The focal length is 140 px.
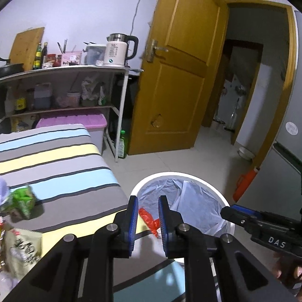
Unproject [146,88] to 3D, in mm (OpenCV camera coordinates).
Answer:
(-36, -468, 996)

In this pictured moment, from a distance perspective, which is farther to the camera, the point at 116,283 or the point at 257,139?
the point at 257,139

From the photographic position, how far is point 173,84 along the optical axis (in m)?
1.087

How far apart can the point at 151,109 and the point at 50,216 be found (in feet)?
3.518

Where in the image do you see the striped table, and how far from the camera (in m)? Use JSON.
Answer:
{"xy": [46, 163], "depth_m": 0.240}

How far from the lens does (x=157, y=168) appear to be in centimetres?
119.4

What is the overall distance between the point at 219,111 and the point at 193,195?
3052mm

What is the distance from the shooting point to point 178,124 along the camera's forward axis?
1363 millimetres

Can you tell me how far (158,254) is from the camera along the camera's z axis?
0.145 m

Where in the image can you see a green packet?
(21, 202)

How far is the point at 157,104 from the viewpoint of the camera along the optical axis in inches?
44.18

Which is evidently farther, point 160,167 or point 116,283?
point 160,167

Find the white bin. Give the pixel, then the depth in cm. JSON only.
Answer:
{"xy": [174, 173], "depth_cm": 37.5}

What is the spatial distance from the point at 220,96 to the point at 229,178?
2.055m

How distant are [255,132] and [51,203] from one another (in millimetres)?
2585

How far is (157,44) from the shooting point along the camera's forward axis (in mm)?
828

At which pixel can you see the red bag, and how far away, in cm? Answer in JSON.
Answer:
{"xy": [149, 217], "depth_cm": 32.9}

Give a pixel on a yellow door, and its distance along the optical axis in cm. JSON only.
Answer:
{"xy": [174, 93], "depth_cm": 114.3}

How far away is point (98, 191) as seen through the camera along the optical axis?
215 millimetres

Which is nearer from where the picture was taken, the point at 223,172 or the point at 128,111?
the point at 128,111

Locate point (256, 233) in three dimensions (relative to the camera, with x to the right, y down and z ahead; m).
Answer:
(0.108, 0.080, 0.098)

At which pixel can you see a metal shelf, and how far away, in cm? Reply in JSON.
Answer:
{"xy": [58, 70], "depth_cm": 60.9}

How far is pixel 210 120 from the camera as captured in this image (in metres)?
2.771
